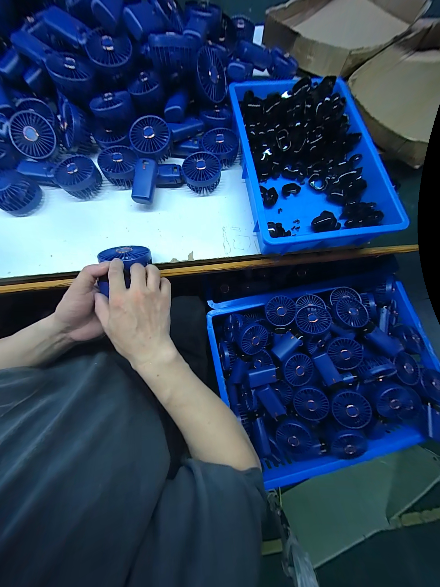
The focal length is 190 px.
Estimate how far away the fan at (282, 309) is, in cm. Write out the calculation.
Endpoints: (280, 295), (280, 327)
Actual span ≈ 9.0 cm
Span in pixels = 327 − 295 = 32 px
Distance = focal length × actual span ÷ span in pixels = 190 × 9.0 ÷ 32 = 53.4 cm
